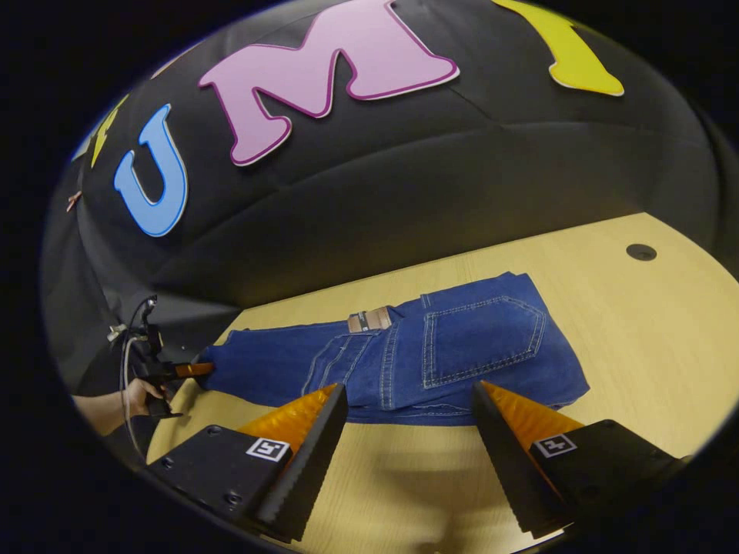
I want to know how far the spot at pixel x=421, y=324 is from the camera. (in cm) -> The spot at pixel x=421, y=324 sits about 29.3 centimetres away.
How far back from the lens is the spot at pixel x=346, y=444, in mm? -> 201 millimetres from the camera.
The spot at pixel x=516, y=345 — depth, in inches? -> I'd estimate 7.7 inches.
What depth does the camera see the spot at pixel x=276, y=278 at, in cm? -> It's roughly 53.0 centimetres from the lens.
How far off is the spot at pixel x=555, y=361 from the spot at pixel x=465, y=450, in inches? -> Just about 4.8 inches.
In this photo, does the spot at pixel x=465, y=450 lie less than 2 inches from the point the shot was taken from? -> Nope.
